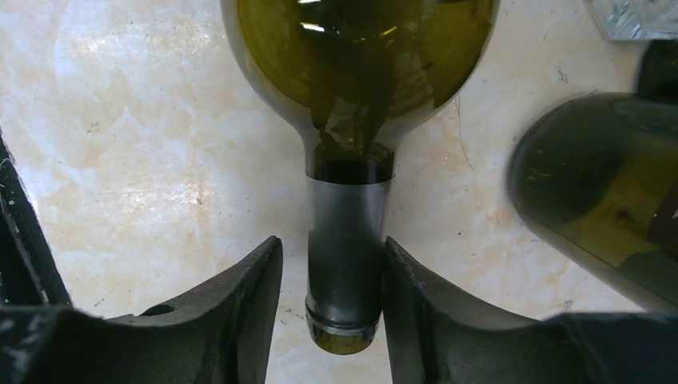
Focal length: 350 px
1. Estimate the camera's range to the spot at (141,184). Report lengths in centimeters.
14
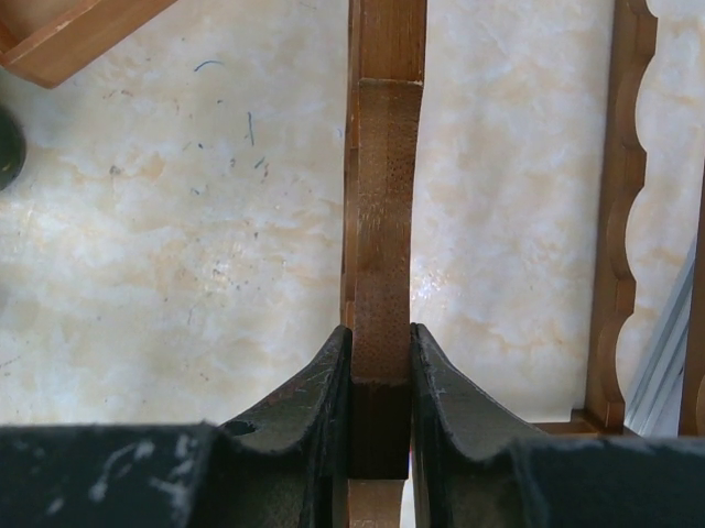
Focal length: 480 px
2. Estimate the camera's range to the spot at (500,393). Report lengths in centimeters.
39
